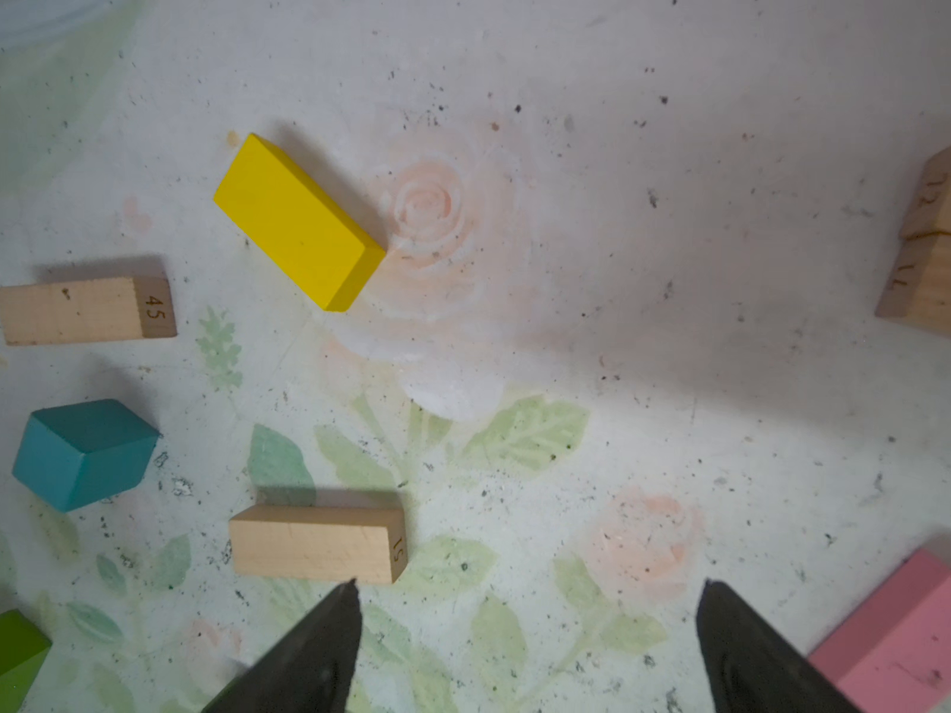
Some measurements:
Operator: Moving the yellow block @ (269, 196) only sideways to close the gap with the pink block @ (927, 630), does it go left or right?
Robot: right
Operator: Sweeping right in the camera image, does the gripper travel away from or toward the pink block @ (927, 630)?
Robot: toward
Operator: If the camera wanted to lean toward the yellow block @ (269, 196), which way would it lean, left or right?
Robot: left
